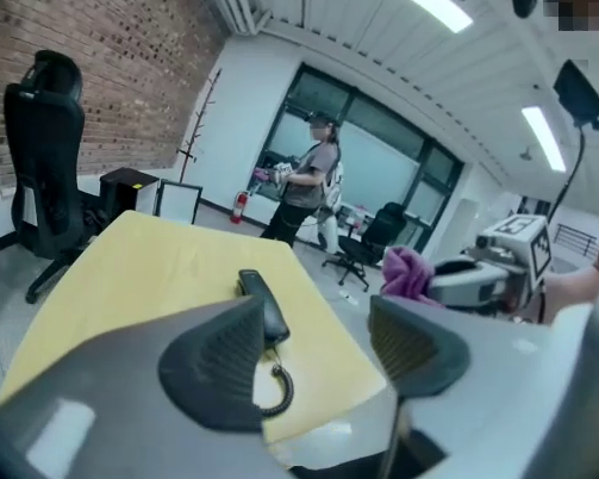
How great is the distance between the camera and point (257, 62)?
1764mm

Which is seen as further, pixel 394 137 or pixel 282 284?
pixel 394 137

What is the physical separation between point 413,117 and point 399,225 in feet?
6.27

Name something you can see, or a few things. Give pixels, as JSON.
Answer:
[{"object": "handset", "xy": [269, 300]}]

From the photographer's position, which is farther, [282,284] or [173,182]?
[173,182]

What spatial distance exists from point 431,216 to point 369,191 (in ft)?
4.95

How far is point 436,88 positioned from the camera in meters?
1.49

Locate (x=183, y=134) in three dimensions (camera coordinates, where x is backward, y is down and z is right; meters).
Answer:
(-2.064, -1.428, -1.674)

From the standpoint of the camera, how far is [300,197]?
4.322ft

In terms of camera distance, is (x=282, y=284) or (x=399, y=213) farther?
(x=399, y=213)

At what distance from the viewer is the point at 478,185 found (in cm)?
244.4

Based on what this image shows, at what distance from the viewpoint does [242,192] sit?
236.7 centimetres

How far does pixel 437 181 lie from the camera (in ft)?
8.90

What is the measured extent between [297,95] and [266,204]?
1.75 m

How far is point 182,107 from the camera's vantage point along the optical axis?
1728 mm

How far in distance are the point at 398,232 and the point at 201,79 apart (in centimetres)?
328.2

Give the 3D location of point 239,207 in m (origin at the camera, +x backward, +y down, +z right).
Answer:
(-2.341, -0.410, -0.802)

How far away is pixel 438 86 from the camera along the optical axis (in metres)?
1.42
